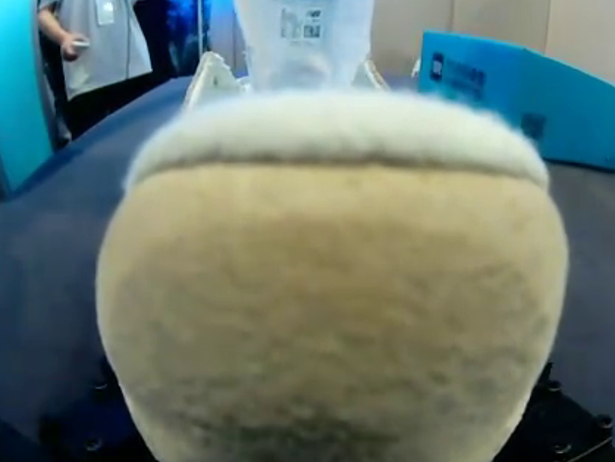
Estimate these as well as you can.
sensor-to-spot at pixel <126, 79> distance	98.3 cm
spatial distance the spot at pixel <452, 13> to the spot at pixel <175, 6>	182.6 cm
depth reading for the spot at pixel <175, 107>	48.6 cm
